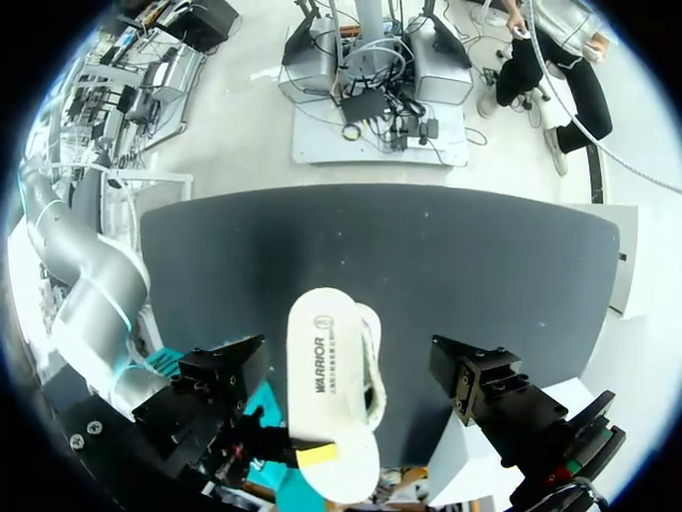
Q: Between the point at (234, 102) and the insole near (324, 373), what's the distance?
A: 1554 mm.
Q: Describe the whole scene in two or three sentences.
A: A wide-angle view looks down on a dark grey table, with black grippers reaching in from the lower edge and a white insole marked WARRIOR in front of a white shoe-like item. A grey robot arm and shelves of cluttered equipment are on the left, and a stand with boxes and cables is beyond the table. Part of a person in dark trousers is visible at the upper right.
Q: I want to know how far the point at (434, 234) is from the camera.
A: 296 mm.
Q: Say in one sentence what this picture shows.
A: It shows a robot workspace with black grippers at a dark table, where a white insole printed with the word WARRIOR is in the foreground.
